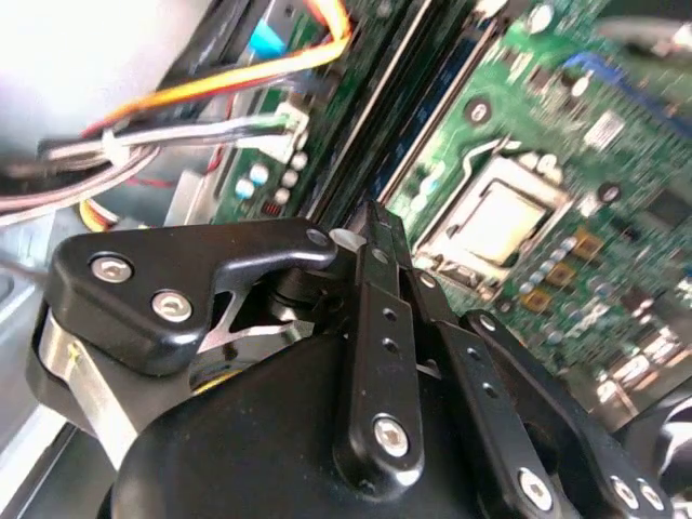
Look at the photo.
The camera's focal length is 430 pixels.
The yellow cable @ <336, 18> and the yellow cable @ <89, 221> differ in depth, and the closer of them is the yellow cable @ <336, 18>.
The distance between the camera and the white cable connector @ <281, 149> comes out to 16.0 cm.
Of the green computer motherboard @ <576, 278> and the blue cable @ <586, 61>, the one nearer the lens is the blue cable.
